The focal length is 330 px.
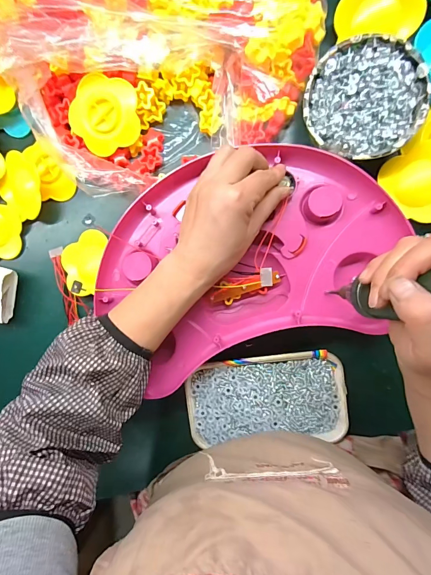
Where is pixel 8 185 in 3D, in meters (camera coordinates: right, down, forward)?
(-0.265, -0.127, 0.412)

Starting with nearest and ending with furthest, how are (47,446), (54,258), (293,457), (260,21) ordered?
1. (47,446)
2. (293,457)
3. (260,21)
4. (54,258)

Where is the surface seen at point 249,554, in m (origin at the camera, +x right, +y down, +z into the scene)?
(0.019, 0.156, 0.184)

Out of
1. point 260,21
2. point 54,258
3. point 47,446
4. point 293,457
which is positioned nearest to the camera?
point 47,446

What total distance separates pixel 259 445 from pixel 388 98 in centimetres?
37.1

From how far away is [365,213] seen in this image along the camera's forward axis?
1.194 feet

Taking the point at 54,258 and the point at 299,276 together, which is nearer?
the point at 299,276

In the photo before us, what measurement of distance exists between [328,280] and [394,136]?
0.153 metres

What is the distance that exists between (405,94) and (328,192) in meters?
0.115

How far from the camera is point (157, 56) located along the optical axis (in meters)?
0.358

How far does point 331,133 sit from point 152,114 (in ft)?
0.652

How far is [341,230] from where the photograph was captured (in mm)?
365

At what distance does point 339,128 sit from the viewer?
36.2 centimetres

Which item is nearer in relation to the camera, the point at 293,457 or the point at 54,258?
the point at 293,457

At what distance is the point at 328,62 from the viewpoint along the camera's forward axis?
361 mm

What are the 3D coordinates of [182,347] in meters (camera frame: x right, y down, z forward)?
(-0.040, 0.070, 0.372)

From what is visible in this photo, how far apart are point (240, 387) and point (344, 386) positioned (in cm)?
11.5

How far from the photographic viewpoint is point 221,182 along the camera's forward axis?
11.89 inches

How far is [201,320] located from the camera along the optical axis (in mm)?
373

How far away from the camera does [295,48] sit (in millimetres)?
356

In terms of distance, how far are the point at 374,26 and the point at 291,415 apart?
0.427 metres

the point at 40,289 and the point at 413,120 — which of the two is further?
the point at 40,289

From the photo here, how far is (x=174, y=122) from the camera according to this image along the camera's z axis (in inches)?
16.04
